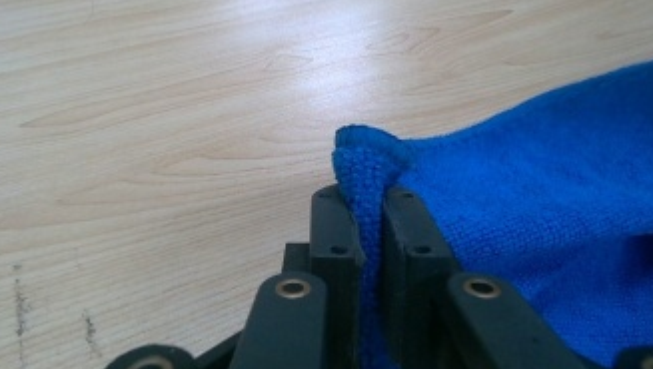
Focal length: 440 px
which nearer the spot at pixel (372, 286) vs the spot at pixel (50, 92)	spot at pixel (372, 286)
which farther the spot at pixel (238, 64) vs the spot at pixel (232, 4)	spot at pixel (232, 4)
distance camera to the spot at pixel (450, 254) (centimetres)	7.7
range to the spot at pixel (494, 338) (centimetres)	5.8
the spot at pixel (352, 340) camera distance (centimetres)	7.8
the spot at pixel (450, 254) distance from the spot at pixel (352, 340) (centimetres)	2.4
